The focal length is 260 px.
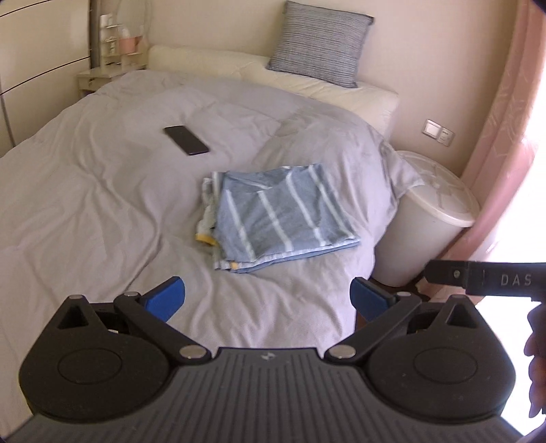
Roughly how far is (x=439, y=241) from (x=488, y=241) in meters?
0.217

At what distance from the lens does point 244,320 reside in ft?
1.321

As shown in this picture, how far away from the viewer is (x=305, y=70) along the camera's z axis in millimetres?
975

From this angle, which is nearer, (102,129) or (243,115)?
(102,129)

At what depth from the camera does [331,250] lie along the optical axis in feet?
1.754

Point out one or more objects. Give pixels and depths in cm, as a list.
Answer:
- bed (102, 204): 55.3 cm

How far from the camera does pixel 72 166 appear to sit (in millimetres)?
621

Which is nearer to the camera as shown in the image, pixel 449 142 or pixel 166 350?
pixel 166 350

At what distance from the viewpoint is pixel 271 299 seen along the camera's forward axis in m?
0.442

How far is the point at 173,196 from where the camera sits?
58.3 centimetres

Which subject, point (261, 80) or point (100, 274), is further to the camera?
point (261, 80)

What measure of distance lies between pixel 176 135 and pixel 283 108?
17.40 inches

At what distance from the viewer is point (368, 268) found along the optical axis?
0.585 m

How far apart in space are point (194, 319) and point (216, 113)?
0.695 meters

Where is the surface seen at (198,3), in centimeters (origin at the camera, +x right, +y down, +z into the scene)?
(-41.7, -124.9, 104.9)

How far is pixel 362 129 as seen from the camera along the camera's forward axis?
2.929 feet

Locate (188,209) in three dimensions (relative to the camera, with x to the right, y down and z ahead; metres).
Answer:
(-0.190, -0.022, 0.581)

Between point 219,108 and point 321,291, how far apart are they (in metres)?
0.722
